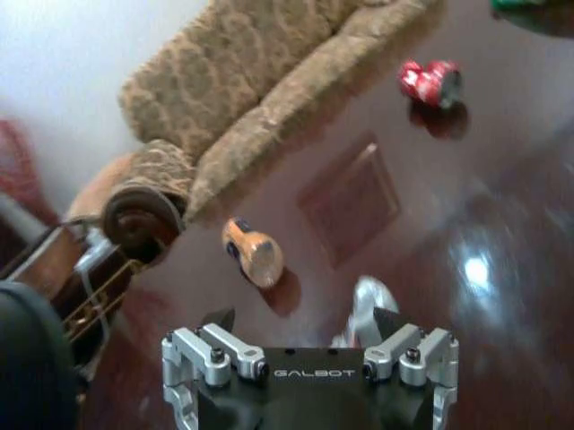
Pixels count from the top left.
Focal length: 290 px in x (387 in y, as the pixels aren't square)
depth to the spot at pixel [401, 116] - 625 mm
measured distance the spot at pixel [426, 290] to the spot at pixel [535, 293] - 99 mm
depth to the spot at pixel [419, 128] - 555 mm
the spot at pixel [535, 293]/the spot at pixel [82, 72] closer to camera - the spot at pixel [535, 293]
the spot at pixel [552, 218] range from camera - 306 mm
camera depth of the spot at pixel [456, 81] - 555 mm
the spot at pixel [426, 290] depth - 341 mm
